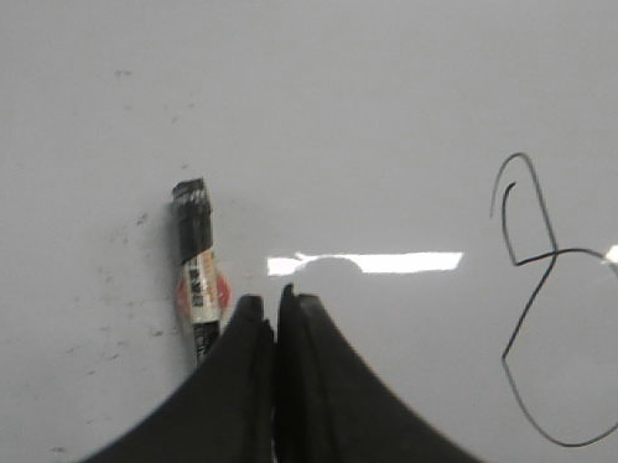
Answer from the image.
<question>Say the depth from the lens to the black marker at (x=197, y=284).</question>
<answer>33.1 cm</answer>
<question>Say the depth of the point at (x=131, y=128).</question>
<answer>36.2 cm</answer>
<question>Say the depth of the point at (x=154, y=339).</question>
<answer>35.1 cm</answer>
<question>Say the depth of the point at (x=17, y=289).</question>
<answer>34.5 cm</answer>
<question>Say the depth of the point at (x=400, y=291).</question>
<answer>37.2 cm</answer>
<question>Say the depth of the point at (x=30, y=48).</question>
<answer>35.9 cm</answer>
